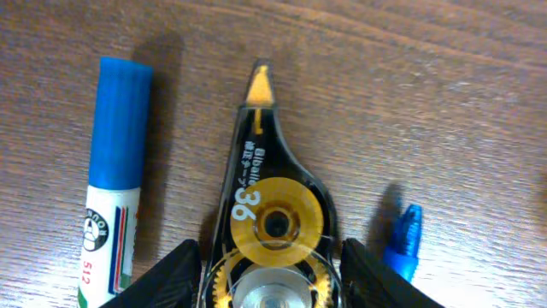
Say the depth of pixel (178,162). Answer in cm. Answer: Roughly 9.8 cm.
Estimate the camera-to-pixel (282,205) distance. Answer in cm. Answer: I'd say 8.5 cm.
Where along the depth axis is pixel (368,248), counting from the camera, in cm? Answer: It's about 10.3 cm away.
